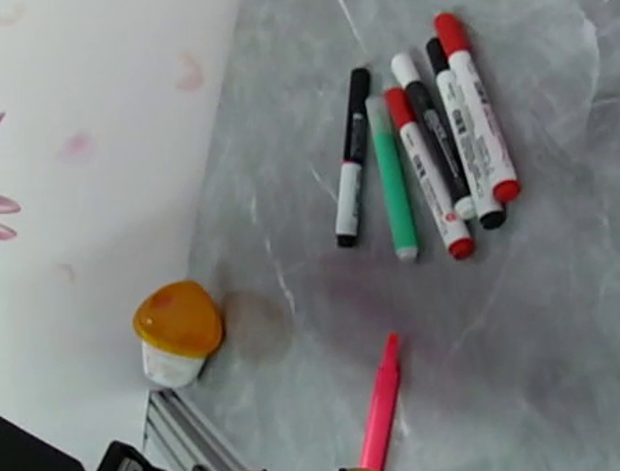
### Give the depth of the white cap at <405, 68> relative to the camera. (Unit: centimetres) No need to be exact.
About 41 centimetres.

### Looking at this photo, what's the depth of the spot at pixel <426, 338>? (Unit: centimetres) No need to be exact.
About 37 centimetres.

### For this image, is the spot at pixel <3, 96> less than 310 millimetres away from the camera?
Nope.

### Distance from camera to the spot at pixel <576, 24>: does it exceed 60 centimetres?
Nope.

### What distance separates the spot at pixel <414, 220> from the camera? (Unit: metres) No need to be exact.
About 0.40 metres.

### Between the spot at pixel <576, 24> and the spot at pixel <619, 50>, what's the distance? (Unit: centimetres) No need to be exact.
About 4 centimetres.

